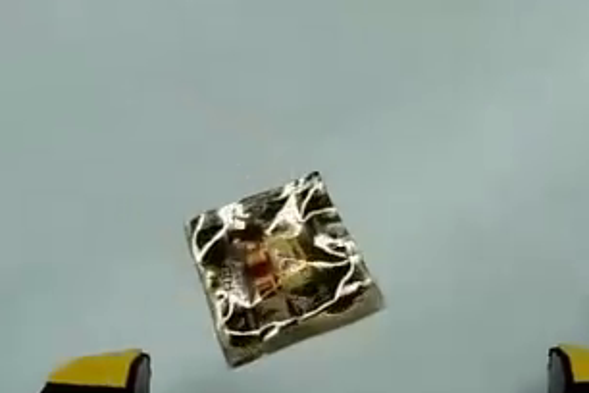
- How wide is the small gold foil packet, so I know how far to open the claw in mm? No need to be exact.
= 64
